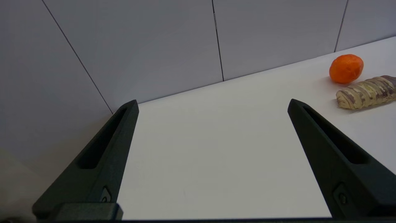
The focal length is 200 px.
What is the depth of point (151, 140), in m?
0.542
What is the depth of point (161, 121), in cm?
59.4
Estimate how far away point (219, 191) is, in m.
0.393
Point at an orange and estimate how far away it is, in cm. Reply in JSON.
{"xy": [346, 69], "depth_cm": 51.8}
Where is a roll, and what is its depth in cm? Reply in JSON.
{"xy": [366, 92], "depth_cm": 46.0}
